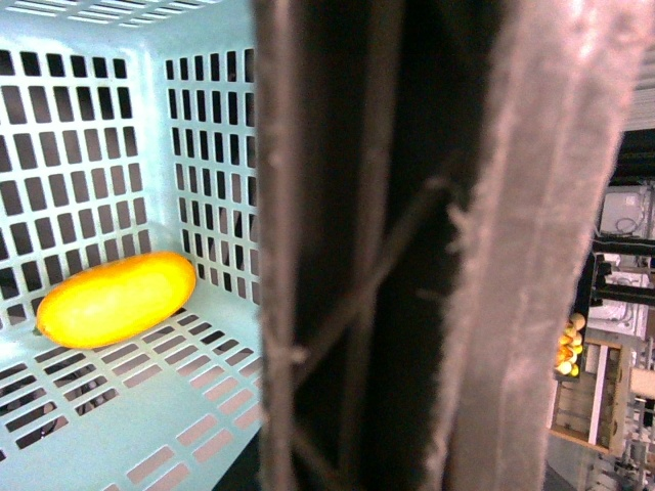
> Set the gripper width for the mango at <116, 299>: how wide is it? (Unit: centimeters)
About 5.8cm.
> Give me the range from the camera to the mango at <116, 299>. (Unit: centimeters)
About 29.1cm.
